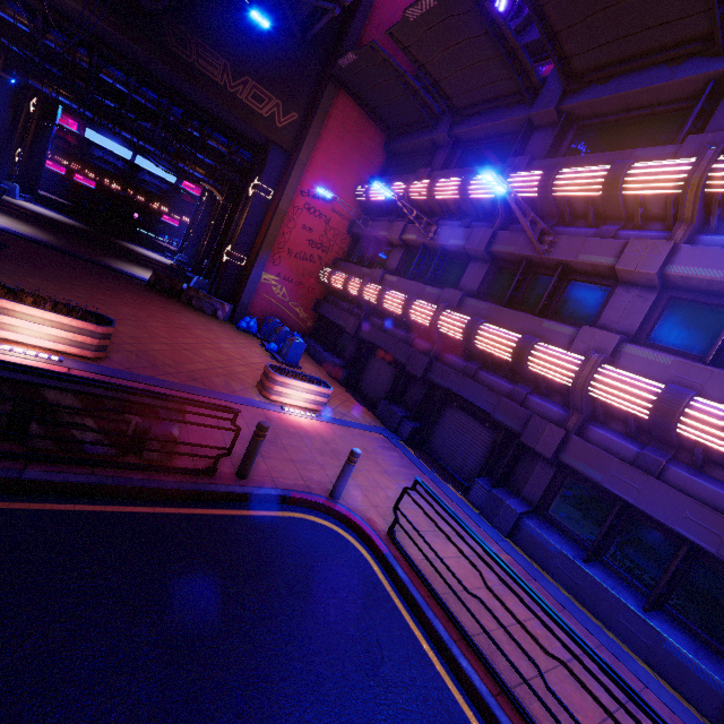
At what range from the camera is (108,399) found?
529 centimetres

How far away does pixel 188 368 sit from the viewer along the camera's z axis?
10172mm

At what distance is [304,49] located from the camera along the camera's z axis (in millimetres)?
17906

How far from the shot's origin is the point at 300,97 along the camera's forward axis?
1839 cm

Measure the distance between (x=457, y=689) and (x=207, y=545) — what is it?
12.1 feet

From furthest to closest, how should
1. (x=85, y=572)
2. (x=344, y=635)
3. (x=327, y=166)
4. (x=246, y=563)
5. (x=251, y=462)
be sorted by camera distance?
(x=327, y=166)
(x=251, y=462)
(x=246, y=563)
(x=344, y=635)
(x=85, y=572)

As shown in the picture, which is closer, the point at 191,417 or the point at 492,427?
the point at 191,417

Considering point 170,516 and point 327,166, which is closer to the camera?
point 170,516

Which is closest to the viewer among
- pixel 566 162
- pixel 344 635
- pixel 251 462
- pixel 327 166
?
pixel 344 635

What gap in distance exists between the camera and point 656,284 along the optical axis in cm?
817

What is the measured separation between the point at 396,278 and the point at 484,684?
13.2 meters

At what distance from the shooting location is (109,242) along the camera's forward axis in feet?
87.6

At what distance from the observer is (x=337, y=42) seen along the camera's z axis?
715 inches

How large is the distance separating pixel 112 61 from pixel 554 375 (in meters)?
24.1

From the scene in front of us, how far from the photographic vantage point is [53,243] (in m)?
17.8

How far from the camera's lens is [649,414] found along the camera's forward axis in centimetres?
696

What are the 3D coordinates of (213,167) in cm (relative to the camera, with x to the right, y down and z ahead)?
(-909, -1185, 2211)

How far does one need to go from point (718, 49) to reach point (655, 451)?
906 centimetres

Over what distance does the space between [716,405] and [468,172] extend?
11.0m

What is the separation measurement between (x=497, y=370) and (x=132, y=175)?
2085 inches

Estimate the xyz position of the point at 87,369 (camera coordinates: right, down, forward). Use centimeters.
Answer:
(-573, 15, 756)

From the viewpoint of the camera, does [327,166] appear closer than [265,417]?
No

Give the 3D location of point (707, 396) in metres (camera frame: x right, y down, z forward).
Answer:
(6.51, 0.65, 6.82)
